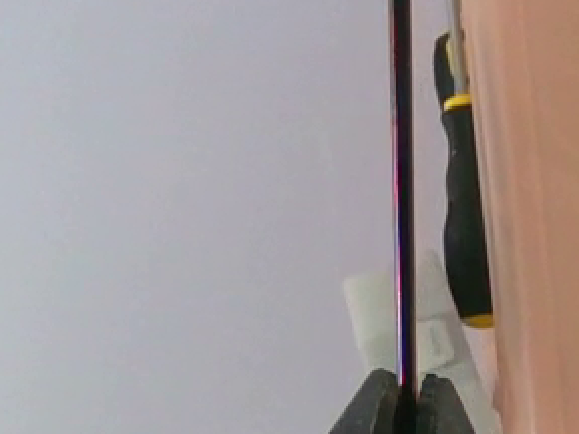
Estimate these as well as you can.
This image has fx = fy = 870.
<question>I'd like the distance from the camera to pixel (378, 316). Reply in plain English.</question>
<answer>Around 35.4 cm.</answer>
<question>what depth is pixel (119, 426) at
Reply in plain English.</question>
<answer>Its depth is about 60.7 cm.</answer>
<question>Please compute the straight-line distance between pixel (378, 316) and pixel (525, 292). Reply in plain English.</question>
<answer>6.2 cm or so.</answer>
